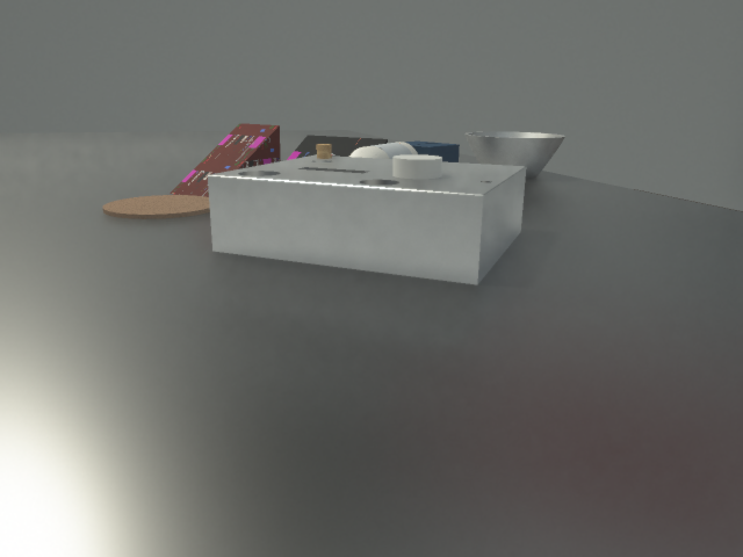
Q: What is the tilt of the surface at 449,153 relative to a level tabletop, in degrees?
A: 90
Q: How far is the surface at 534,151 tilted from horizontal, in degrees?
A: 61
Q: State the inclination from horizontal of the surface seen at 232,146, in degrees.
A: 34
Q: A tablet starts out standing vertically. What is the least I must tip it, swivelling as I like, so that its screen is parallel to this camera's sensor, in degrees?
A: 17
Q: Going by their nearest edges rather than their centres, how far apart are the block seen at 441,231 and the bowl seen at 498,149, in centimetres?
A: 28.7
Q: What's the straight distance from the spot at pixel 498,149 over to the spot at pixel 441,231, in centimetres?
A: 45.5
